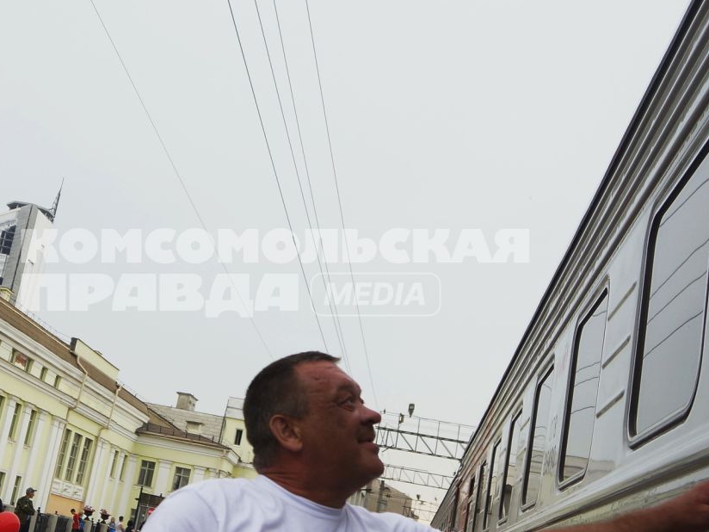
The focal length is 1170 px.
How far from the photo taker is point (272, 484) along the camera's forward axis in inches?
91.1

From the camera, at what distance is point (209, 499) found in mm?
2155

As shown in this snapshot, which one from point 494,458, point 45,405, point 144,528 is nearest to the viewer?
point 144,528

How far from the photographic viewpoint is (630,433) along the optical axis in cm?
426

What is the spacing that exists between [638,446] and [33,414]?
46.3m

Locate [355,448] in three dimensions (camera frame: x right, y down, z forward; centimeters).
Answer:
(0, 36, 229)

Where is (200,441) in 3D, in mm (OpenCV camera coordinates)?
(-9165, 10380, 68531)

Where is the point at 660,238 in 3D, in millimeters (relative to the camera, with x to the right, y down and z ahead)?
(1074, -96, 4343)

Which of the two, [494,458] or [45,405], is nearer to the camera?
[494,458]

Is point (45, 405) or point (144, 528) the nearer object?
point (144, 528)

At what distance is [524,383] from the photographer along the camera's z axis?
8.99 metres

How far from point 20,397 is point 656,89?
142 feet

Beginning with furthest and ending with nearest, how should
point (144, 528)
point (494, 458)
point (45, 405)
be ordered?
point (45, 405)
point (494, 458)
point (144, 528)

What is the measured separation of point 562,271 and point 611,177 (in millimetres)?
1738

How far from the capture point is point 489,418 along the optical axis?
13.1 metres

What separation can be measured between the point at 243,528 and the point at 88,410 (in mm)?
55409

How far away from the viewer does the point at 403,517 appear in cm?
244

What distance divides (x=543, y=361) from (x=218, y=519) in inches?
232

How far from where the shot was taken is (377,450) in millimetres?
2371

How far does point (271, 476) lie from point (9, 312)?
4278 cm

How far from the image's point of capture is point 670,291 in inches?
156

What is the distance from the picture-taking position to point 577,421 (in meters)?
5.71
